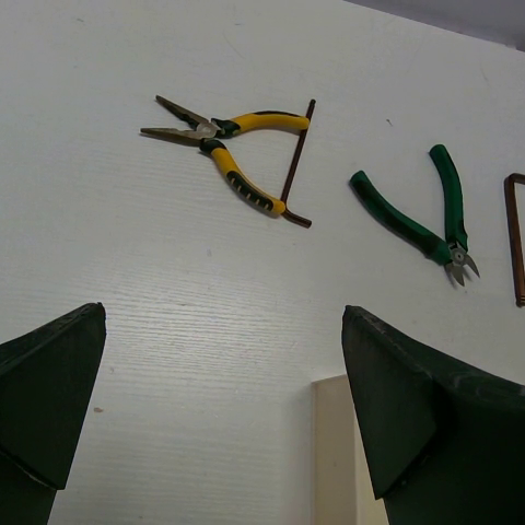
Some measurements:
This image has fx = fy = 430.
Starting your eye at the green pliers at 447,252 in the image and moving it to the yellow pliers at 205,133, does your gaze move right or left? left
For the green pliers at 447,252 to have a larger x coordinate than the yellow pliers at 205,133, which way must the x-axis increase across the image: right or left? right
